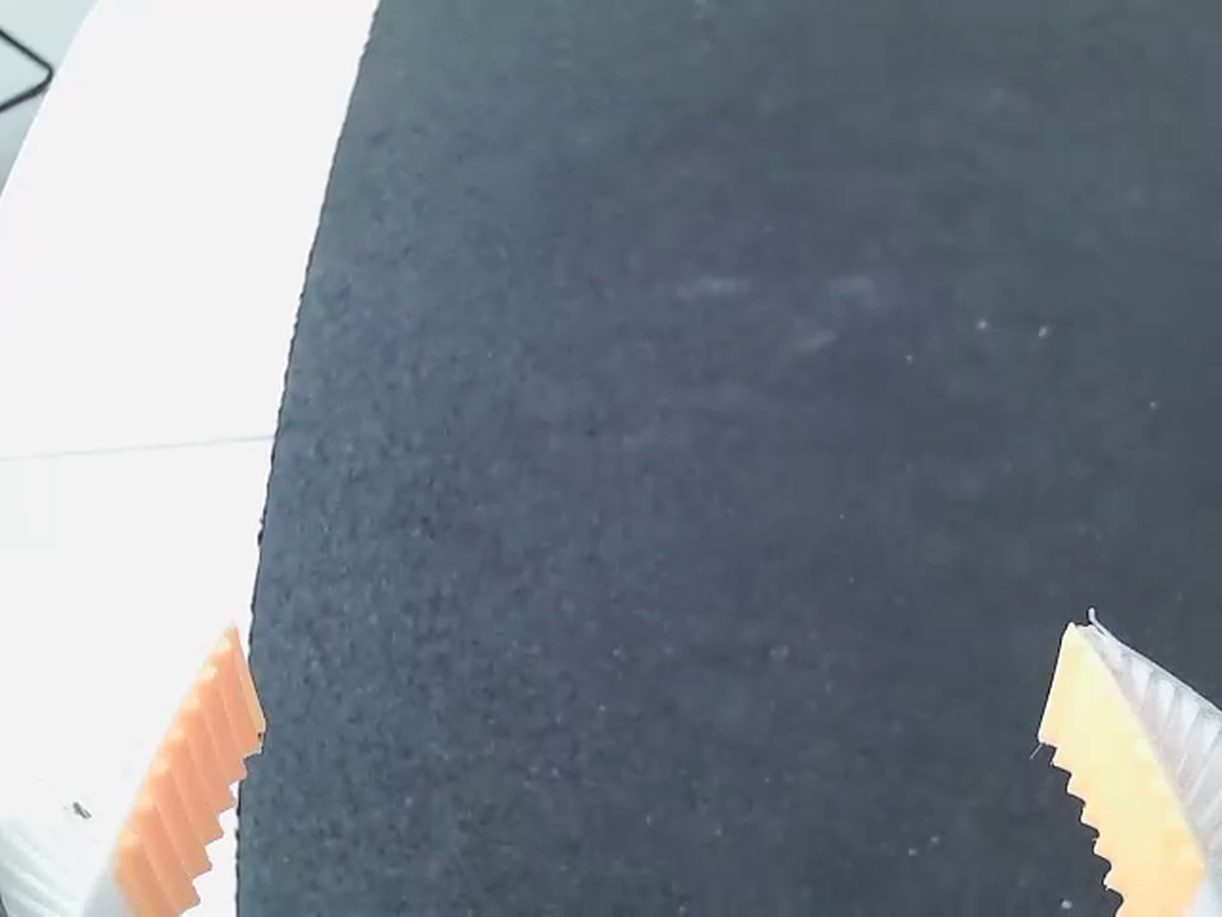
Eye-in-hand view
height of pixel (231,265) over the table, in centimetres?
0.0
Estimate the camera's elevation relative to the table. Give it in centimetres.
36.6
